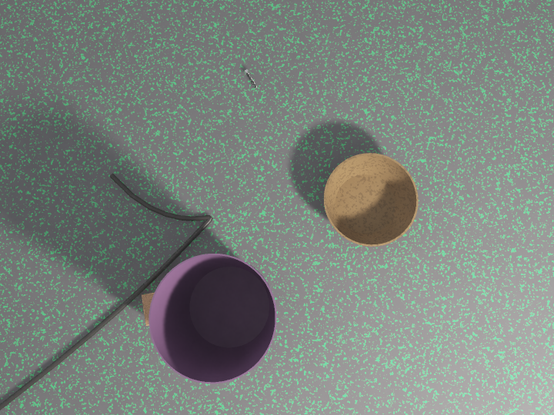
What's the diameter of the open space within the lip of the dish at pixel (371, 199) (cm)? 11cm
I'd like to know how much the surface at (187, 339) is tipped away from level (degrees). 86°
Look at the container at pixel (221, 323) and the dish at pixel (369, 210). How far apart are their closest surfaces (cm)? 10cm
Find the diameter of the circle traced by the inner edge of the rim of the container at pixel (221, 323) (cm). 12cm
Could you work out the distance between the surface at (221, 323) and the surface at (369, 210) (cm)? 24cm
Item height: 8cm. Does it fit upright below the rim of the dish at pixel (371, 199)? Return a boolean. false
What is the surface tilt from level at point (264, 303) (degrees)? 1°
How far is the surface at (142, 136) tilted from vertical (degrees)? 90°
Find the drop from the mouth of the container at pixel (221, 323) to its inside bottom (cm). 17cm
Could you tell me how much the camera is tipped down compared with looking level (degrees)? 82°
